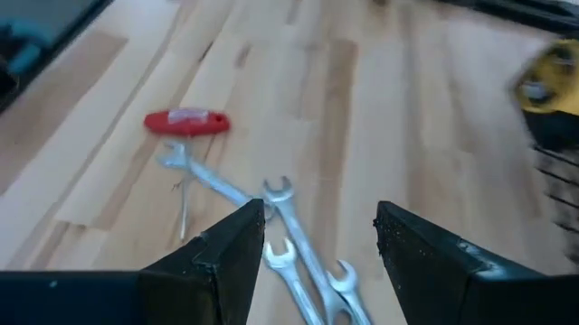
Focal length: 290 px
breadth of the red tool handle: 2.6 cm
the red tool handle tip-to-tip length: 7.8 cm
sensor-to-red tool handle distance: 27.4 cm
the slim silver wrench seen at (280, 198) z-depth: 26.0 cm
